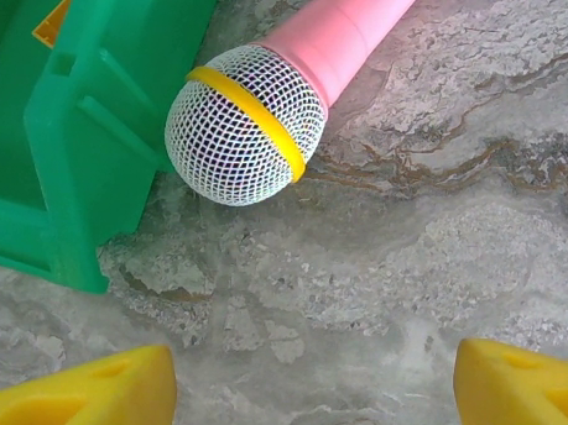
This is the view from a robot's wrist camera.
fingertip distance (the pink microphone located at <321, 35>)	11.4cm
